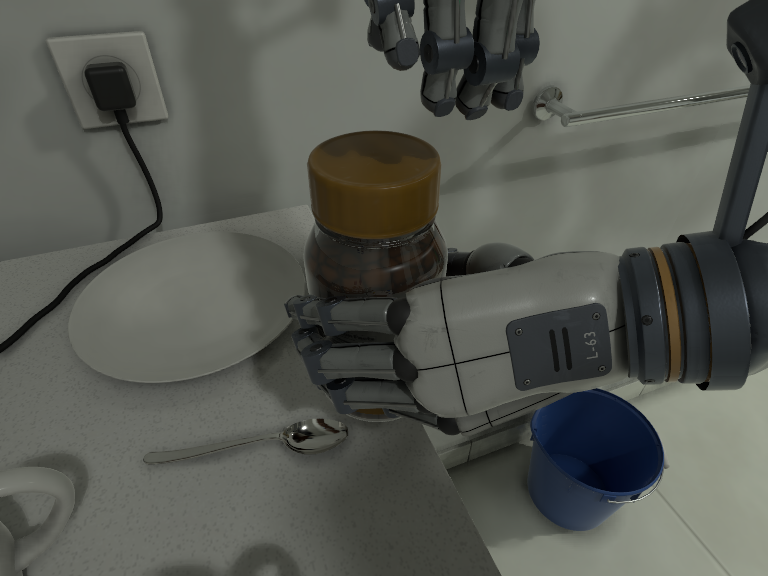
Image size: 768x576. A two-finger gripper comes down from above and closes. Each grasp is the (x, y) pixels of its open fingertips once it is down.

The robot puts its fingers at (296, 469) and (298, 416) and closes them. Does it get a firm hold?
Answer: Yes

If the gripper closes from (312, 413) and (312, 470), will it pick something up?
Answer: Yes

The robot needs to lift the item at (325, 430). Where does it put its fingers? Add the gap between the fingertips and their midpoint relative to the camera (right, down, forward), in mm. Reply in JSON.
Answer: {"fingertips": [[259, 464], [265, 428]], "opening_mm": 28, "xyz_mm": [-84, 110, 328]}

